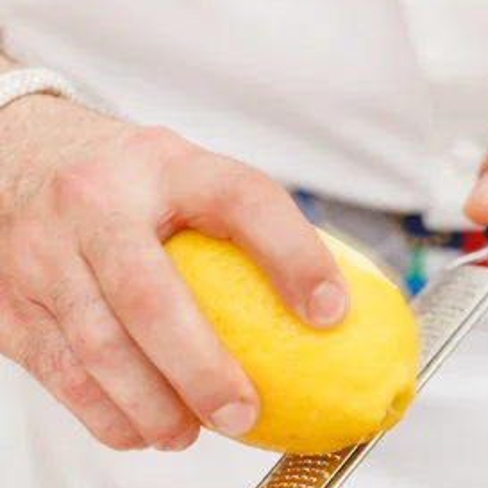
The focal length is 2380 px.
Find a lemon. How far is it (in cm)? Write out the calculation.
Pixel: (304, 356)
Endpoints: (167, 242), (401, 417)
Size in the image = sqrt((401 - 167)^2 + (417 - 242)^2) = 292 px
Physical size ≈ 9.0 cm
Distance = focal length * physical size / size in the image = 2380 * 9.0 / 292 = 73.4 cm
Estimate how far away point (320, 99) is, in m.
1.00
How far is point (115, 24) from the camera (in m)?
1.03
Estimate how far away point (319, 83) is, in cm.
99.5
